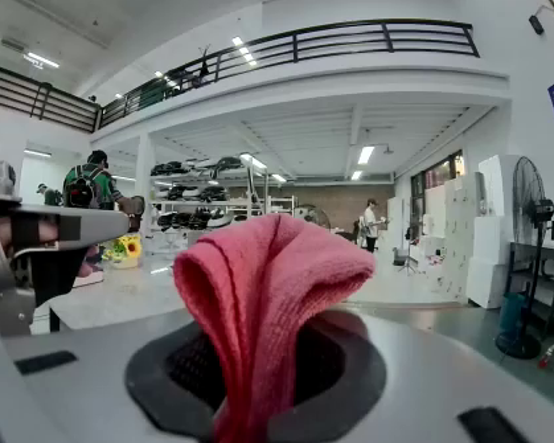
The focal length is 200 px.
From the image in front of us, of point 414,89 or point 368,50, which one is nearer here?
point 414,89

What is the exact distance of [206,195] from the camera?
8.696 feet

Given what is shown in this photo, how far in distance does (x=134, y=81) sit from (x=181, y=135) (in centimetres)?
270.9

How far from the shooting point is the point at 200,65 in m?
2.799

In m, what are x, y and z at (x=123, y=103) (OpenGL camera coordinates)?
(-3.532, 2.660, -3.338)

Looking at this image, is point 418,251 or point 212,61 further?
point 418,251

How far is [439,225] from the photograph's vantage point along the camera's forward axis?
3.835m

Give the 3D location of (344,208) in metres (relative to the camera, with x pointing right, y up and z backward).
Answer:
(1.983, 0.368, -5.720)

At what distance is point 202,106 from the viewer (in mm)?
2506

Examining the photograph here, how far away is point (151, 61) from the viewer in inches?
136.06

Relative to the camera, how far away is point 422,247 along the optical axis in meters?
4.152

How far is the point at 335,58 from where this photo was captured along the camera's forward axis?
6.187 feet

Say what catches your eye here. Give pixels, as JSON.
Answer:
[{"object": "cloth", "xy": [262, 278]}]

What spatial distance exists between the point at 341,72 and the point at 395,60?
0.668m

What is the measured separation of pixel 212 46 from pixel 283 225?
477.7cm

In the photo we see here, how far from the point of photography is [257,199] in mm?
2522

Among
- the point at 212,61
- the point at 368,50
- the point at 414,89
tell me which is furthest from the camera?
the point at 212,61

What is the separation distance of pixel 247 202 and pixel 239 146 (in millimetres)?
2426
